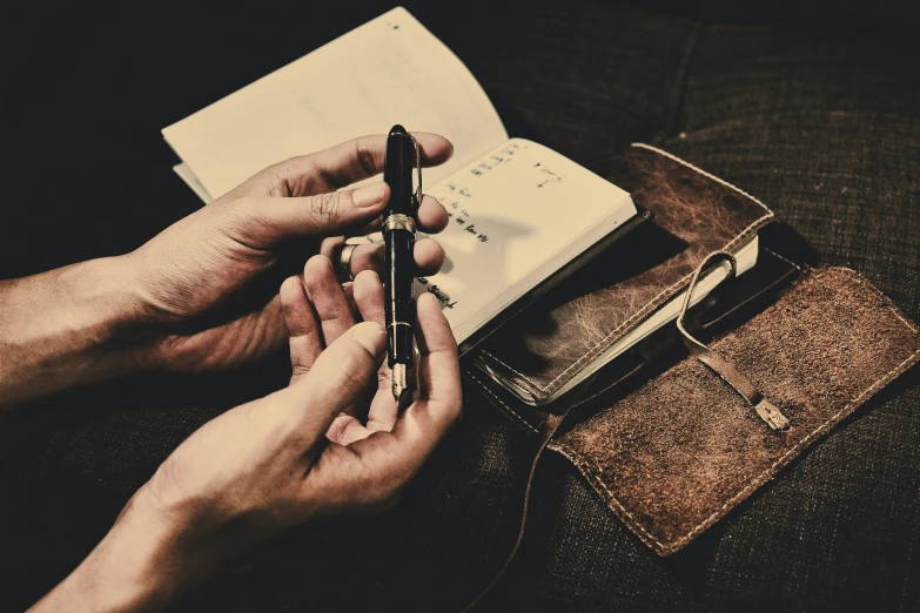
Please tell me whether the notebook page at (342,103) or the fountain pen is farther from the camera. The notebook page lies farther out.
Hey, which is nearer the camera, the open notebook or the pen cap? That's the pen cap.
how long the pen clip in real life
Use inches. My estimate is 1.5in.
